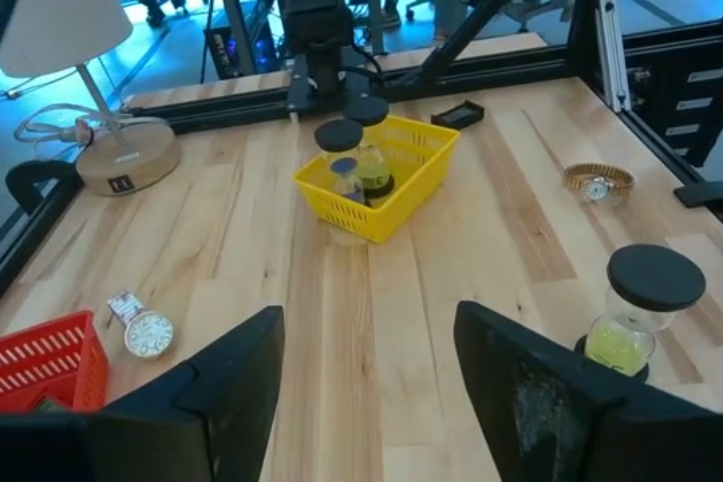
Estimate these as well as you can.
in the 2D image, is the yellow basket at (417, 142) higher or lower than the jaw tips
higher
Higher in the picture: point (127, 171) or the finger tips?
point (127, 171)
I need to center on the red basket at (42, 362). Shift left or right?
left
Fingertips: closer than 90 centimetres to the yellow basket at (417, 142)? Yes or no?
yes
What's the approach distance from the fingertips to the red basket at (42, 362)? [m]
~0.209 metres
